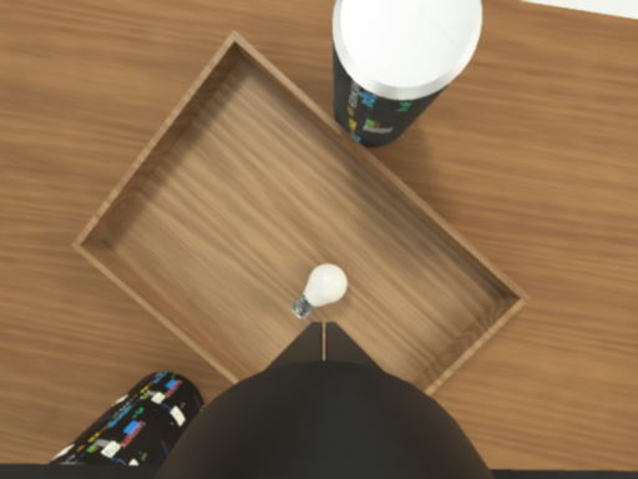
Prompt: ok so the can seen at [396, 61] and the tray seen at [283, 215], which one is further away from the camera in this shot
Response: tray

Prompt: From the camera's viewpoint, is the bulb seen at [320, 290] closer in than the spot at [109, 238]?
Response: Yep.

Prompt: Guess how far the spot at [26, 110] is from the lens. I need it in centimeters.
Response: 26.5

